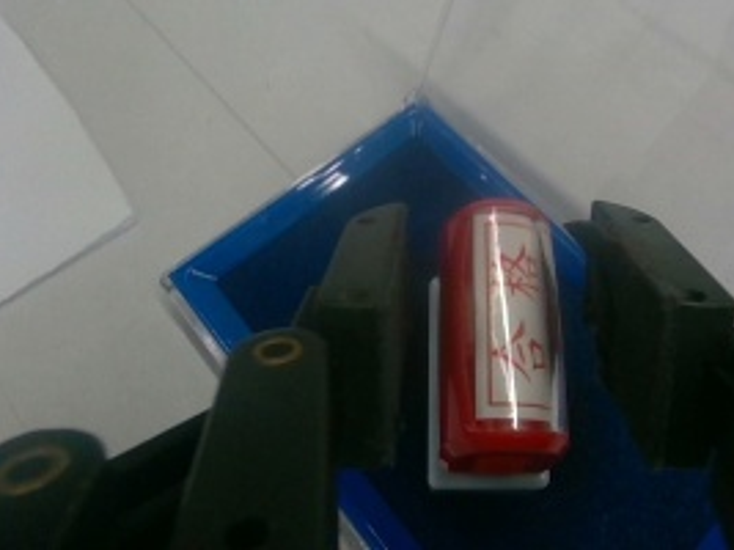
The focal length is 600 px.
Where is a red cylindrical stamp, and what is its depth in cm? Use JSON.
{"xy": [504, 383], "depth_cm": 8.5}
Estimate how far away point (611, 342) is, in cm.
8.9
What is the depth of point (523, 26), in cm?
21.0
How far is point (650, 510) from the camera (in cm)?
12.6
